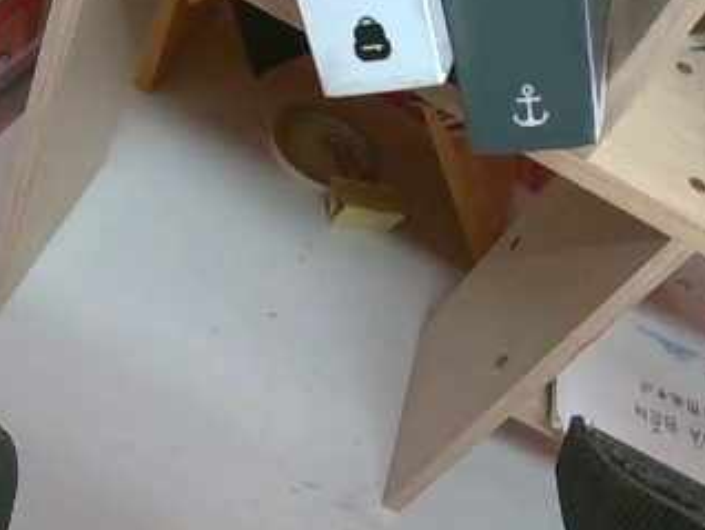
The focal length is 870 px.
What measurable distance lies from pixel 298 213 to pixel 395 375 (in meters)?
0.14

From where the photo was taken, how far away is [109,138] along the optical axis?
1.789ft

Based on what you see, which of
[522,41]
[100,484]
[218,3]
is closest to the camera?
[522,41]

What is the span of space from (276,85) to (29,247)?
1.004 ft

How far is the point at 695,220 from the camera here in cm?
33.2

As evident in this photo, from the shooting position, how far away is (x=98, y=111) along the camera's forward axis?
462mm

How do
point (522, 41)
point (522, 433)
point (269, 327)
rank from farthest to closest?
point (522, 433) → point (269, 327) → point (522, 41)

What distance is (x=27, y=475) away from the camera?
413 mm

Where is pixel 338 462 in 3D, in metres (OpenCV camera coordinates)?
(-0.009, 0.115, 0.503)

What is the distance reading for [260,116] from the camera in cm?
67.7

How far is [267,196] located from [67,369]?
21.3 centimetres

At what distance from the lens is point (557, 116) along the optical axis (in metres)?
0.27

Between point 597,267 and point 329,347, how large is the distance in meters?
0.21

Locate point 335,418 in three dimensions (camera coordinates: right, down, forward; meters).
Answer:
(-0.010, 0.093, 0.522)

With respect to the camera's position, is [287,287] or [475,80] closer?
[475,80]

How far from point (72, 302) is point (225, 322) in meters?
0.09

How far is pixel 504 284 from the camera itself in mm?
491

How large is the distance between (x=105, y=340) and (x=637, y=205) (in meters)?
0.30

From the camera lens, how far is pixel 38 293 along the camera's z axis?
484mm

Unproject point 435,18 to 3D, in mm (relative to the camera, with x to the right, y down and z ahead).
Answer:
(22, -67, 248)

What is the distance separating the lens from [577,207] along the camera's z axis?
1.461ft

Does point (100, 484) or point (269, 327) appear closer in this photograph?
point (100, 484)

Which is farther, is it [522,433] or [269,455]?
[522,433]
